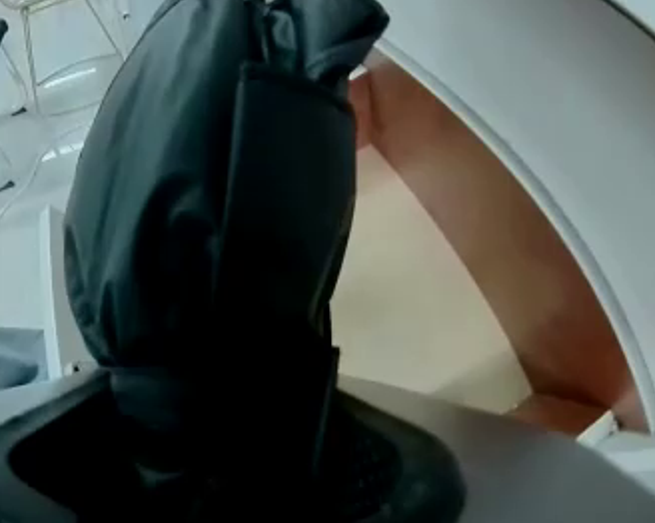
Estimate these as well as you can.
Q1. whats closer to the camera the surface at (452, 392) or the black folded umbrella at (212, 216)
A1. The black folded umbrella at (212, 216)

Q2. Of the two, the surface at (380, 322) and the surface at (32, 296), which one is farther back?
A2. The surface at (32, 296)

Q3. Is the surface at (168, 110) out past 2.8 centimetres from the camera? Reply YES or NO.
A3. YES

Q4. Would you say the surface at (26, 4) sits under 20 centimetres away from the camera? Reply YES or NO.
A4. NO

